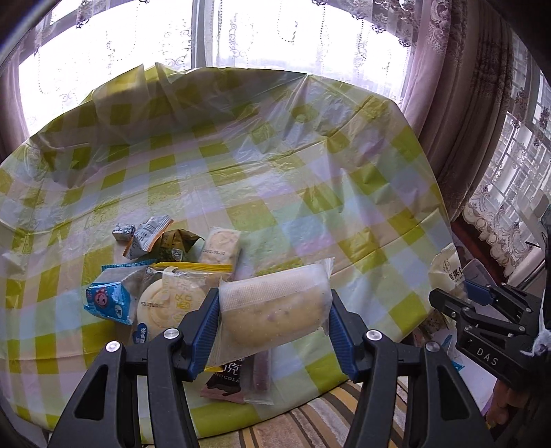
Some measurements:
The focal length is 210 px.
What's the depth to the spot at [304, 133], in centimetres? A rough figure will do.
Approximately 41 centimetres.
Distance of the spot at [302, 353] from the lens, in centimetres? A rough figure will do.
The spot at [302, 353] sits about 18 centimetres away.
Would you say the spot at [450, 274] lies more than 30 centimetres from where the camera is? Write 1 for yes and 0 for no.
0
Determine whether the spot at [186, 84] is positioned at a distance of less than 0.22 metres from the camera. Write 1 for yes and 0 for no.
0
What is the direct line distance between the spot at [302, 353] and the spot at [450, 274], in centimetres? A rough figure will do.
I'd say 16 centimetres.
